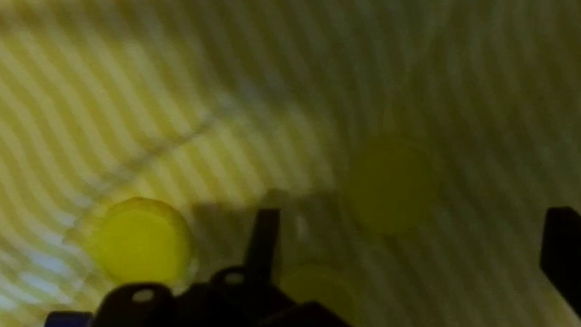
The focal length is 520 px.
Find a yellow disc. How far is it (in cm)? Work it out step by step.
Location: (139, 242)
Edge pixels: (89, 236), (191, 245)
Size in the image = √((191 - 89)² + (245 - 236)²) = 102 px
True size ≈ 3.3 cm
Distance from the camera = focal length · true size / size in the image = 520 · 3.3 / 102 = 16.8 cm
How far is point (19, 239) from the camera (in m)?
0.17
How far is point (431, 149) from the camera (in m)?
0.17
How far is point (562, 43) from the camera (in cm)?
15.6
